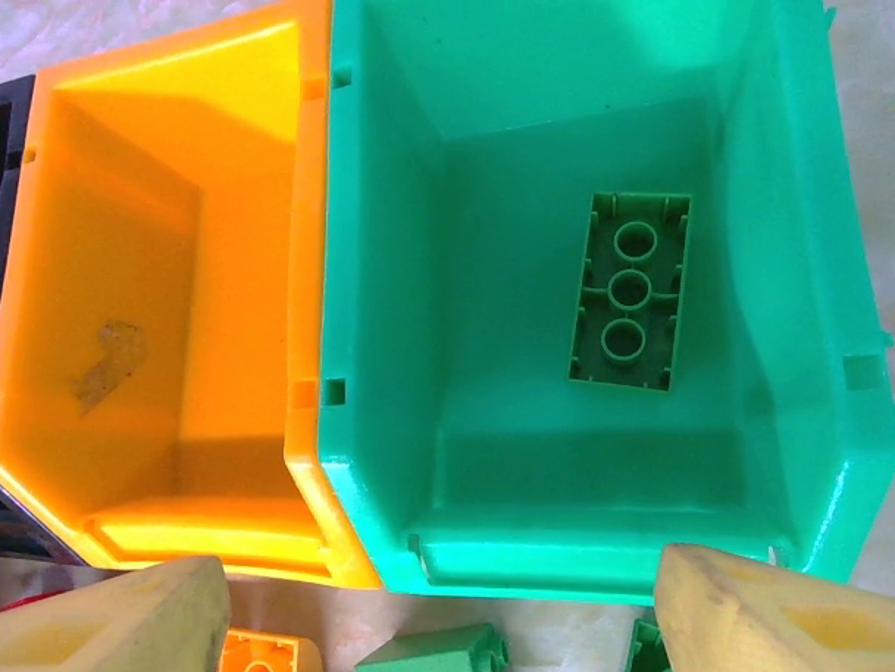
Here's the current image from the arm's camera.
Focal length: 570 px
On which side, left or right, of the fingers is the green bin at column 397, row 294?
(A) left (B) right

A

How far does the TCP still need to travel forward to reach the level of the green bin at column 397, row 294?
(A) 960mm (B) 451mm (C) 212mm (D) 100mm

D

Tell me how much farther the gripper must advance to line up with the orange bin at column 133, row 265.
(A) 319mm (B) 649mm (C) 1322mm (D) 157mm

D

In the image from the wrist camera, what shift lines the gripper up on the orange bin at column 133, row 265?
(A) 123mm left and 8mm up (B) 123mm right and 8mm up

A

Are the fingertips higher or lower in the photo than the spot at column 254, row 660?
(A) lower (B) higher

B

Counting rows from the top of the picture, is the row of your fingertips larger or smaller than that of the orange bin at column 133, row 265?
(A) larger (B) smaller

A

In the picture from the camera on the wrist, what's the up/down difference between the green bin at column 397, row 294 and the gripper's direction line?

14mm up

